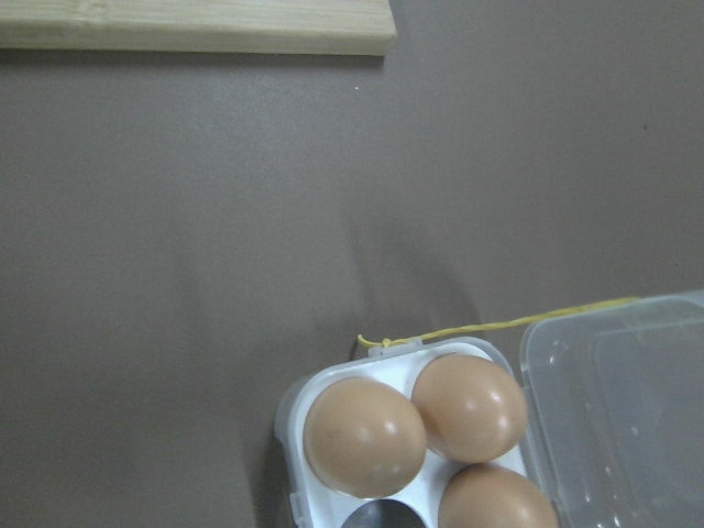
In this image, the depth of point (x=662, y=323) is roughly 19 cm.
In this image, the depth of point (x=370, y=58) is roughly 28 cm.
In this image, the depth of point (x=451, y=187) is roughly 28 cm.
In this image, the depth of point (x=101, y=186) is roughly 21 cm.
In this image, the depth of point (x=451, y=508) is roughly 20 cm.
In this image, the depth of point (x=113, y=442) is roughly 19 cm.
Point (x=690, y=84) sits 38 cm from the camera.
